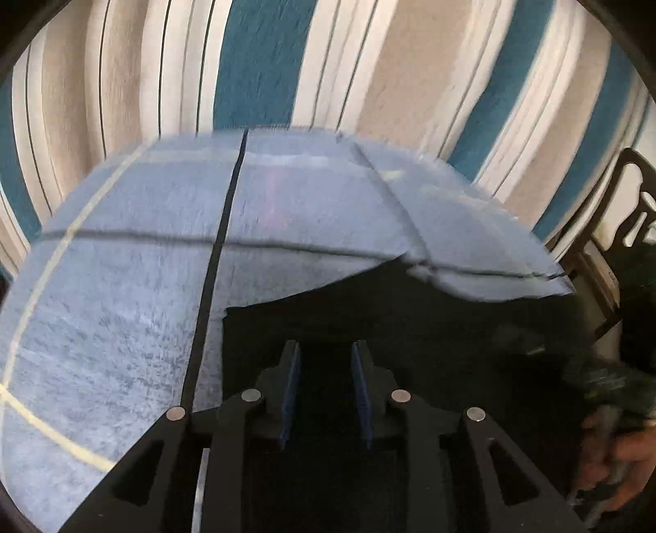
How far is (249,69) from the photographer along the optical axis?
0.28 meters

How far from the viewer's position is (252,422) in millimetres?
65

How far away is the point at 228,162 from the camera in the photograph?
0.25 metres

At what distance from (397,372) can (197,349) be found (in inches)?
4.20

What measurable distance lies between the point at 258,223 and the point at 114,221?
13.1cm

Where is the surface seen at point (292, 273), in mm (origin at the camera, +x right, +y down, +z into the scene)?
(-21, -1, 161)

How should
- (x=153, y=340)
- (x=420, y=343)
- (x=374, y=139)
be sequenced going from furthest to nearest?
1. (x=374, y=139)
2. (x=420, y=343)
3. (x=153, y=340)

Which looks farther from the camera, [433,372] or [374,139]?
[374,139]

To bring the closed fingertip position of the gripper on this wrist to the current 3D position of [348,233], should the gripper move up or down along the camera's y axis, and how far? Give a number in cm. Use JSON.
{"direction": "up", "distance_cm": 6.8}

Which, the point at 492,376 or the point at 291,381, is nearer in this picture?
the point at 291,381

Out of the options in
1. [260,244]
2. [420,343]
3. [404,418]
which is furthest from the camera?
[260,244]

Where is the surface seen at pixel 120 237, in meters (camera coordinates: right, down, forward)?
(-0.159, -0.029, 0.146)

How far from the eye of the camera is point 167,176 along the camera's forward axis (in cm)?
21.0

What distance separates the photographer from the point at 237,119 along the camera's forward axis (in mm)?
343

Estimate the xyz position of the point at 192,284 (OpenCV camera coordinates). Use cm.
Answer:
(-8.0, 0.6, 13.8)

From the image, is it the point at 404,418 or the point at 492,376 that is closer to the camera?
the point at 404,418

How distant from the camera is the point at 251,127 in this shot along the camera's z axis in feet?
1.14

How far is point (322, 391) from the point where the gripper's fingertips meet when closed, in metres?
0.03

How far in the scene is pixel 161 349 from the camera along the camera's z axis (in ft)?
0.35

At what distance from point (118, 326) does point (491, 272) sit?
30.8cm

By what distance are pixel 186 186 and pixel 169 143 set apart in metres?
0.15

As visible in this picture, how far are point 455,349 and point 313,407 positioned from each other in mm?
96

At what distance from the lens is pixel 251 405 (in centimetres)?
6.8

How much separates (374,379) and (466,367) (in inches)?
3.50

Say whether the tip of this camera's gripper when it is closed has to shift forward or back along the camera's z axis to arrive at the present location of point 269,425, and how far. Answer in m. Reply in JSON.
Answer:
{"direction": "back", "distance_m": 0.065}

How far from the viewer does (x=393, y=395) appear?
0.245 feet

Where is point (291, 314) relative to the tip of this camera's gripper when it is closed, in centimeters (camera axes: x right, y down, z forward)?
(-1.9, -1.3, 0.7)
